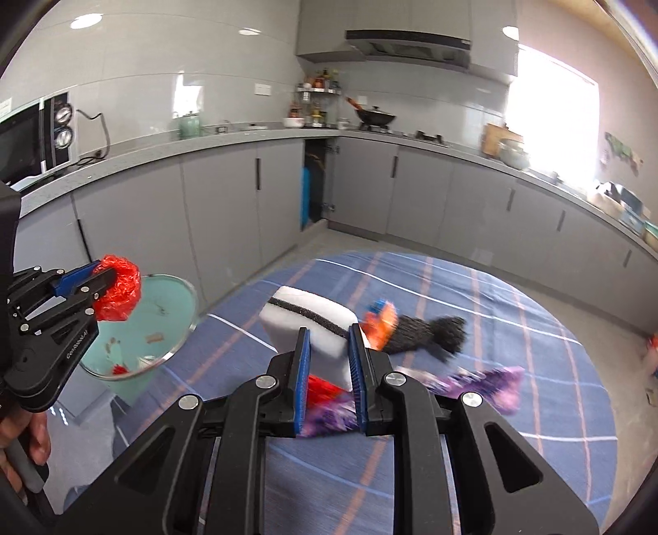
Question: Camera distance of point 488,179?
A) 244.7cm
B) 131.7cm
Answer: B

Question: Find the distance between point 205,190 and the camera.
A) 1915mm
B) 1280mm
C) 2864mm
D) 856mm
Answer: D

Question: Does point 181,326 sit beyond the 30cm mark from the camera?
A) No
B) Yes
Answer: B

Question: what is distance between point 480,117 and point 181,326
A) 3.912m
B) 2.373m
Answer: B

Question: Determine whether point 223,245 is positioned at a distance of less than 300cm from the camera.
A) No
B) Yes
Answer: B

